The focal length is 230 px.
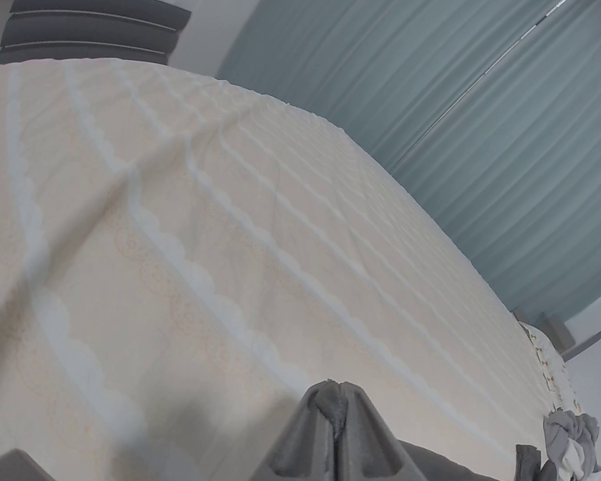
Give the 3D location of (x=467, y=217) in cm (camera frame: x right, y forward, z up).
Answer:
(101.9, 119.6, 17.0)

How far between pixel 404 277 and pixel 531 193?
56.29 inches

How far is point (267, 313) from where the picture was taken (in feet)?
0.49

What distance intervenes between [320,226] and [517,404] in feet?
1.74

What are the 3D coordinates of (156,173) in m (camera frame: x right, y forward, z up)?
(-0.117, 0.172, 0.055)

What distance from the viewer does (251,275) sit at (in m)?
0.16

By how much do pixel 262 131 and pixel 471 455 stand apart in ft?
1.79

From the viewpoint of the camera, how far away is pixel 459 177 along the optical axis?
116.6 centimetres

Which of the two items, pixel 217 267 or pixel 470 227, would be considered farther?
pixel 470 227

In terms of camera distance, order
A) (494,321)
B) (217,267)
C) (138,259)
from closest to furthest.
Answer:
(138,259)
(217,267)
(494,321)

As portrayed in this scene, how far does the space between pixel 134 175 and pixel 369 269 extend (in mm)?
250

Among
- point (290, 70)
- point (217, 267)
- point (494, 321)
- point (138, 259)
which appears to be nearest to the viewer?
point (138, 259)

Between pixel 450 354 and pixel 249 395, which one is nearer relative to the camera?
pixel 249 395

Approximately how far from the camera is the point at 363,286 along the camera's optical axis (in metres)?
0.24

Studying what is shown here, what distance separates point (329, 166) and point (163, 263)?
407 mm

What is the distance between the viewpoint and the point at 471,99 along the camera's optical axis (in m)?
1.01

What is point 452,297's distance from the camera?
15.56 inches

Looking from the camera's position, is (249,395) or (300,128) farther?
(300,128)

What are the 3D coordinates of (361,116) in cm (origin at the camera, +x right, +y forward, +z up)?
(36.3, 134.0, 78.8)

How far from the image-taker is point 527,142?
2.982 feet

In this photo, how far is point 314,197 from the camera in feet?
1.04

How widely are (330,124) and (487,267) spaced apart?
4.285 feet

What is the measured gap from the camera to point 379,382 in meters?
0.15
